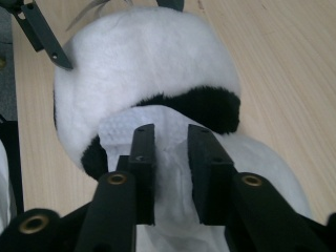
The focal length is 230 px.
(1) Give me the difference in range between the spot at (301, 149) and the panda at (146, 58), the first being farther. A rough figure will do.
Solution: The depth of the spot at (301, 149) minus the depth of the panda at (146, 58) comes out to 11 centimeters.
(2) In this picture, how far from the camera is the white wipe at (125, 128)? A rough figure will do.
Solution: Seen from the camera, the white wipe at (125, 128) lies at a depth of 11 centimeters.
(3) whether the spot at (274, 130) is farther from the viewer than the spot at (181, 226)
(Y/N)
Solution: Y
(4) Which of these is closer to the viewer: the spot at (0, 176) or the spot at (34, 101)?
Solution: In this photo, of the spot at (0, 176) and the spot at (34, 101), the one closer to the camera is the spot at (34, 101).
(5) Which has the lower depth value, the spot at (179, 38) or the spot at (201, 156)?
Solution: Of the two, the spot at (179, 38) and the spot at (201, 156), the one nearest the camera is the spot at (201, 156).
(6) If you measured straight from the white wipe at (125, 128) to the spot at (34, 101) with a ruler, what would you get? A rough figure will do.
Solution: A string stretched from the white wipe at (125, 128) to the spot at (34, 101) would measure 20 centimeters.
